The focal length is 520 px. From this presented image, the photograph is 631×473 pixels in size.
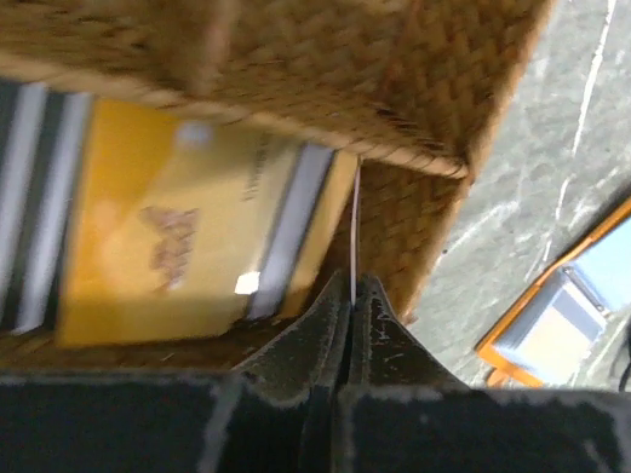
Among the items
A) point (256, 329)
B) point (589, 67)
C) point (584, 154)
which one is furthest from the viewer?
point (584, 154)

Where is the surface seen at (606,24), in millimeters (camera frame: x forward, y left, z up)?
(226, -136, 99)

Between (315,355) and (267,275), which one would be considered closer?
(315,355)

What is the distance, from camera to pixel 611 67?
24.2 cm

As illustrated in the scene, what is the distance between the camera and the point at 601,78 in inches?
9.59

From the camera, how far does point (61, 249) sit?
0.524ft

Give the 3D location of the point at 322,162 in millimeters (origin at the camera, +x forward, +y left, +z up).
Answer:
(184, -3, 26)

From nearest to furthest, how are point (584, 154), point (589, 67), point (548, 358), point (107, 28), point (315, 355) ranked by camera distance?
point (315, 355)
point (107, 28)
point (589, 67)
point (584, 154)
point (548, 358)

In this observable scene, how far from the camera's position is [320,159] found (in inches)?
7.19

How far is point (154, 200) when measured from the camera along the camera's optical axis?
0.162 meters

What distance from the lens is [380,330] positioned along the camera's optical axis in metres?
0.097

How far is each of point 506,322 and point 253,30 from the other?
0.239 meters

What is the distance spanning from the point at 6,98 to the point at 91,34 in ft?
0.096

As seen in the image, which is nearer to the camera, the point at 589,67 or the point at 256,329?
the point at 256,329

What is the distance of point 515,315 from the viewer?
317 mm

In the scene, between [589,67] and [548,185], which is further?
[548,185]

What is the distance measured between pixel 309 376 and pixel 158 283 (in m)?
0.109

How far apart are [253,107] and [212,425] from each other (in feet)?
0.340

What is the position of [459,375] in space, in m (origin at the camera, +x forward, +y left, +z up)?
(0.335, -0.095, -0.091)

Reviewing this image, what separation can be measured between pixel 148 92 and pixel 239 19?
6.2 centimetres

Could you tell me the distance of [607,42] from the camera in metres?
0.232

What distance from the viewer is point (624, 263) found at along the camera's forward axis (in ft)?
1.051

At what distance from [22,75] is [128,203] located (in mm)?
64
